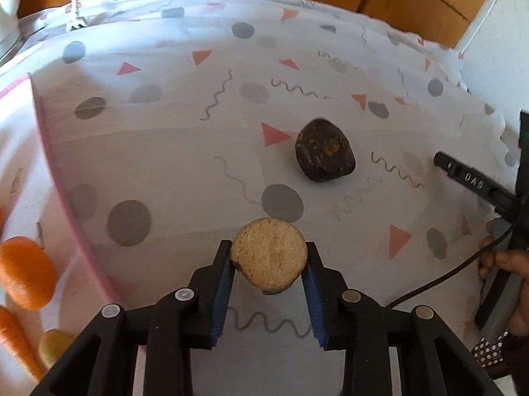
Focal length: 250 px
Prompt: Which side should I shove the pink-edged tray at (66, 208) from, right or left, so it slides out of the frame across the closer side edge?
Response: Right.

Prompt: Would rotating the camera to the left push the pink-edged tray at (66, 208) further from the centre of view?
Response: No.

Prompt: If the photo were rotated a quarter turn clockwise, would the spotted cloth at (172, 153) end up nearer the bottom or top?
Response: Top.

